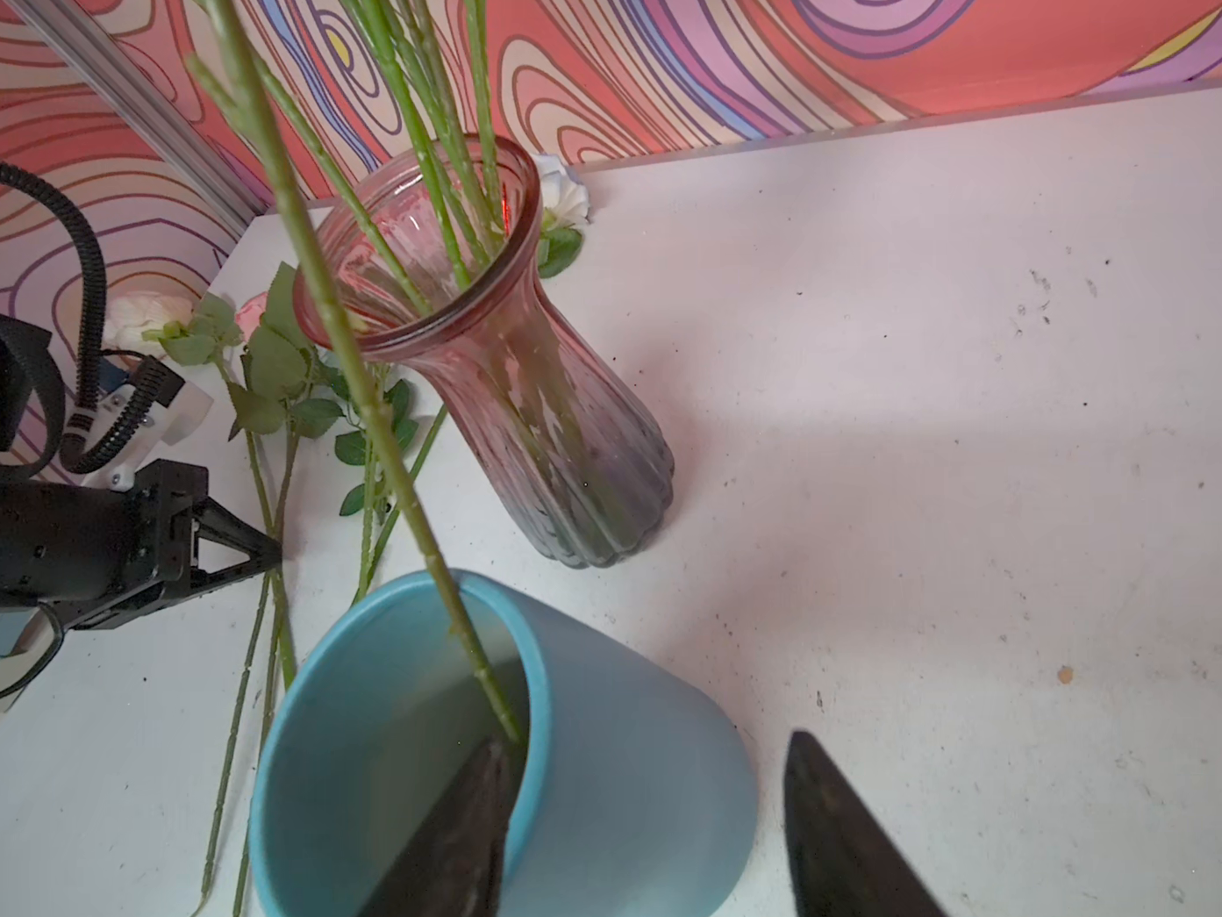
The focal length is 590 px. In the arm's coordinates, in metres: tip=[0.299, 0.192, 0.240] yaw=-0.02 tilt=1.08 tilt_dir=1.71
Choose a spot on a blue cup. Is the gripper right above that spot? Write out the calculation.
Blue cup: pixel (629, 839)
Going straight down, the gripper lands at: (773, 830)
Gap right in the image: about -0.021 m
Gap up in the image: about -0.007 m
Image right, in the arm's axes = (cos(yaw), sin(yaw)) = (cos(-0.02), sin(-0.02)) = (1.000, -0.020)
Image up, in the arm's axes = (-sin(yaw), cos(yaw)) = (0.020, 1.000)
Move = gap right * image right + gap up * image up = -0.021 * (1.000, -0.020) + (-0.007) * (0.020, 1.000) = (-0.021, -0.007) m
Goal = tip + move = (0.299, 0.192) + (-0.021, -0.007) = (0.278, 0.185) m
Distance to move = sqrt((-0.021)^2 + (-0.007)^2) = 0.022 m
Lined up (within 0.02 m)? 0.022 >= 0.02, so no
